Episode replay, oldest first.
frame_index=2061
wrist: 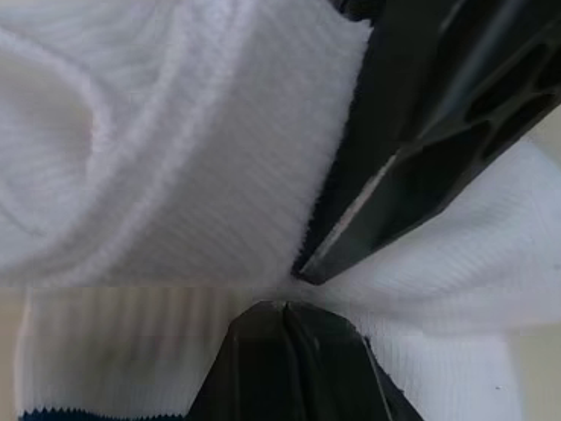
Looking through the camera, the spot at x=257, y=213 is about 2.9 inches away.
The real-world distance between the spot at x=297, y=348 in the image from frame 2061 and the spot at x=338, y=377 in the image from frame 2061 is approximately 0.2 inches.
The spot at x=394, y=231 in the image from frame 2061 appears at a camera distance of 3.1 inches.
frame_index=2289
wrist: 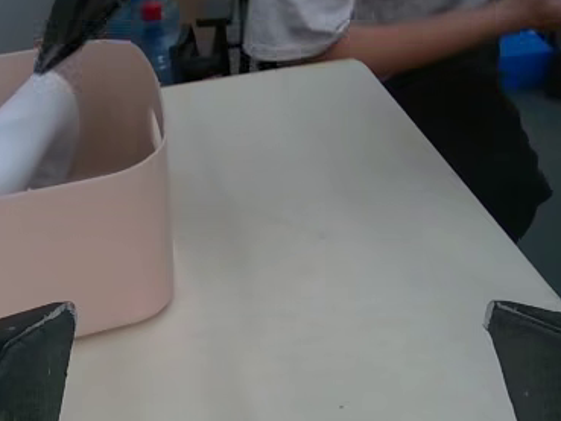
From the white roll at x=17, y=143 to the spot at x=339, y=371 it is 8.4 inches.
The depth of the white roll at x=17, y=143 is 12.9 inches.
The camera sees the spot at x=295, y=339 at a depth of 12.0 inches.
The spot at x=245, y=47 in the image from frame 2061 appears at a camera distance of 2.5 inches.
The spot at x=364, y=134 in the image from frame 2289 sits 18.8 inches from the camera.
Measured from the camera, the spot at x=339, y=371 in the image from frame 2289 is 11.2 inches away.
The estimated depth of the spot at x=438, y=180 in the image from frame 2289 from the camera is 16.4 inches.
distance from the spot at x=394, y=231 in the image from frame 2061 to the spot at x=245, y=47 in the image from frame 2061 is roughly 1.2 inches
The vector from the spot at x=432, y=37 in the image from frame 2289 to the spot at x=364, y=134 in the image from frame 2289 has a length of 15.2 inches.
